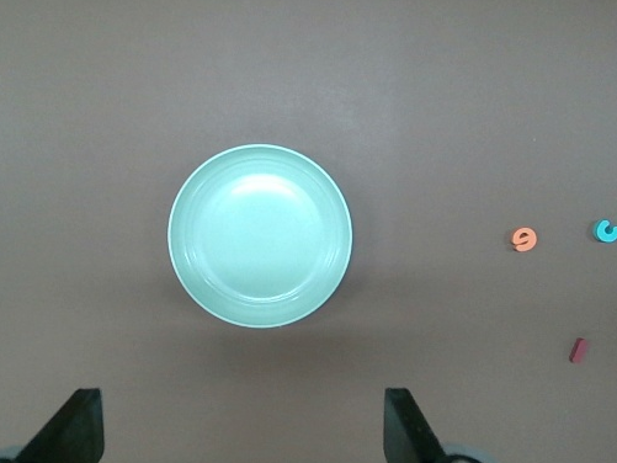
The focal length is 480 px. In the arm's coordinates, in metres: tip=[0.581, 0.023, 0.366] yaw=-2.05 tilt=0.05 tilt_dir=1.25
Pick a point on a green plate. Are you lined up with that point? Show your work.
Green plate: pixel (260, 235)
Going straight down, the gripper lands at: (283, 242)
Gap right in the picture ≈ -0.025 m
Gap up in the picture ≈ 0.007 m
Picture right, in the arm's axes = (cos(yaw), sin(yaw)) = (cos(-2.05), sin(-2.05)) = (-0.461, -0.887)
Picture up, in the arm's axes = (-sin(yaw), cos(yaw)) = (0.887, -0.461)
Move = gap right × picture right + gap up × picture up = -0.025 × (-0.461, -0.887) + 0.007 × (0.887, -0.461) = (0.018, 0.019) m
Target = tip + move = (0.581, 0.023) + (0.018, 0.019) = (0.599, 0.042) m
Length of the move = √(0.018² + 0.019²) = 0.026 m
Lined up (within 0.02 m)? 0.026 ≥ 0.02, so no
